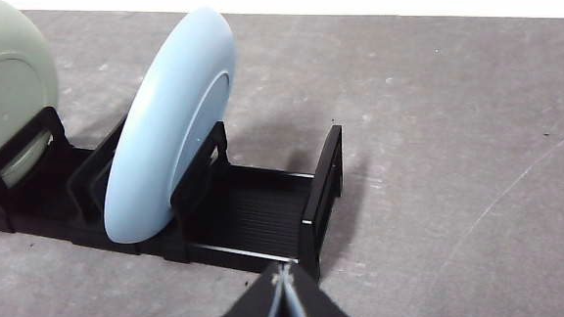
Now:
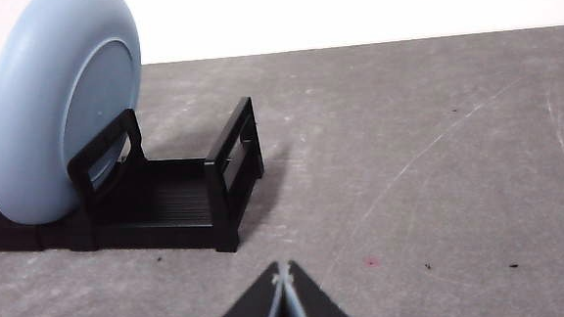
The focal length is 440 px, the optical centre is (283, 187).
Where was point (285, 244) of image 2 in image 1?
[364, 286]
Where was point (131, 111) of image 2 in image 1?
[221, 123]
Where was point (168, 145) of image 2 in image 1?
[246, 137]
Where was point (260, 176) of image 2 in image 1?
[339, 196]
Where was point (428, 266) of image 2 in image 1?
out of view
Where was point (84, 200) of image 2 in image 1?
[182, 224]
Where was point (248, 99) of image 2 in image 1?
[339, 130]
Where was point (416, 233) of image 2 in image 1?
[495, 297]
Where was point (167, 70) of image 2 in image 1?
[238, 27]
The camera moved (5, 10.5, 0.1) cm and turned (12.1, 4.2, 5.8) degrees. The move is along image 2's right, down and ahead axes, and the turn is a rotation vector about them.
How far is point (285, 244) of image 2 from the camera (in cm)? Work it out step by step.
In image 1: (364, 286)
Lens distortion: small
Corrected for the turn = (364, 286) rotated by (-12.1, -4.2, -5.8) degrees = (351, 380)
Parallax in y = 380 − 244 = 136 px
Pixels from centre = 380 − 187 = 193 px
Depth = (focal length × move down − pixels from centre × move ahead) ÷ parallax = (440 × 10.5 − 193 × 0.1) ÷ 136 = (4620 − 19.3) ÷ 136 = 4600.7 ÷ 136 = 33.8 cm
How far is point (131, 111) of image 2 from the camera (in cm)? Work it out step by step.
In image 1: (221, 123)
Lens distortion: small
Corrected for the turn = (221, 123) rotated by (-12.1, -4.2, -5.8) degrees = (187, 224)
Parallax in y = 224 − 111 = 113 px
Pixels from centre = 224 − 187 = 37 px
Depth = (focal length × move down − pixels from centre × move ahead) ÷ parallax = (440 × 10.5 − 37 × 0.1) ÷ 113 = (4620 − 3.7) ÷ 113 = 4616.3 ÷ 113 = 40.9 cm
